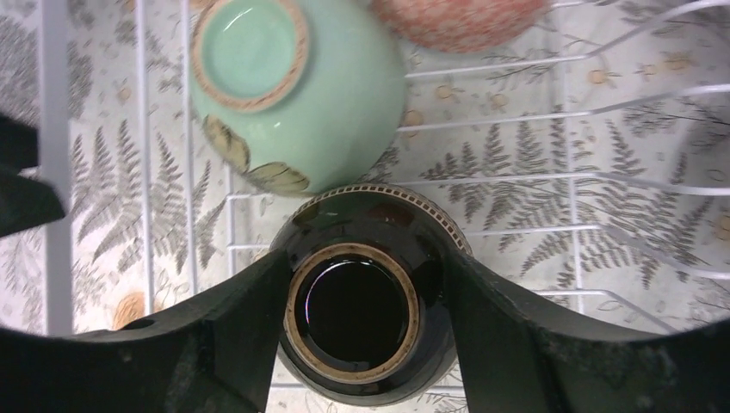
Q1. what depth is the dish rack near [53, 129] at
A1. The depth is 13.4 cm.

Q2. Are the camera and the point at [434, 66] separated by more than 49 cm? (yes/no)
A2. No

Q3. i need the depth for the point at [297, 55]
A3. Estimated at 14.9 cm.

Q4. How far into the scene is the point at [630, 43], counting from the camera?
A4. It's 21.2 cm away.

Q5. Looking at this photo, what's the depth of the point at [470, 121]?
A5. 22.4 cm.

